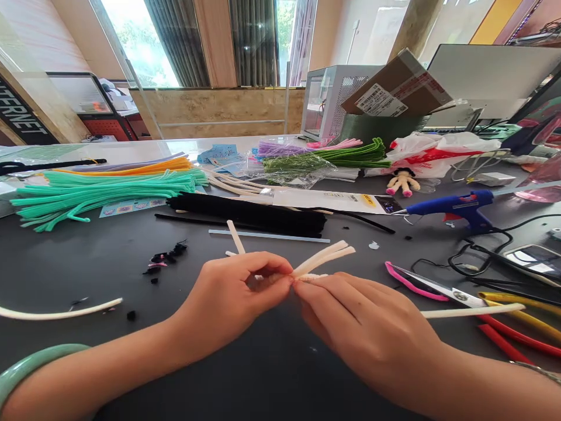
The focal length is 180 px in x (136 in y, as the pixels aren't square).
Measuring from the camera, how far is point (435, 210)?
327 millimetres

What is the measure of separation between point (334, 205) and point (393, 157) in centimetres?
28.8

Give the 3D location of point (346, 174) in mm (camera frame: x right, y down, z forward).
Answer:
(171, -127, 499)

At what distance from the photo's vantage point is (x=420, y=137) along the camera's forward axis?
0.501 meters

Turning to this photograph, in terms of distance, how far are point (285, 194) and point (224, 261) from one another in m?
0.280

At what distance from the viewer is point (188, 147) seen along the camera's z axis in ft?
8.386

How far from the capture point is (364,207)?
382 millimetres

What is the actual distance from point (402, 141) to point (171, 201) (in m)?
0.612

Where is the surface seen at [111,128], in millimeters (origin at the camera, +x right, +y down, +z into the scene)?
(-2557, -1651, 2614)

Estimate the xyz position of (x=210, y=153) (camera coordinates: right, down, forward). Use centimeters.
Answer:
(-24.5, -26.4, 62.3)

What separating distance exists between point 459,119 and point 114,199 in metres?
1.402

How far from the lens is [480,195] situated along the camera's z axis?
0.292 metres

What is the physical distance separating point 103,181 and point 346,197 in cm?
55.2

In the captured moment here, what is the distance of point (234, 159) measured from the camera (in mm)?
677

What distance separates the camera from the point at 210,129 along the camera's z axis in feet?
7.088

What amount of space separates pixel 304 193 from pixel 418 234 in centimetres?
22.5

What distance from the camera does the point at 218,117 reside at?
2107 mm

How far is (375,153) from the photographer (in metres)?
0.492
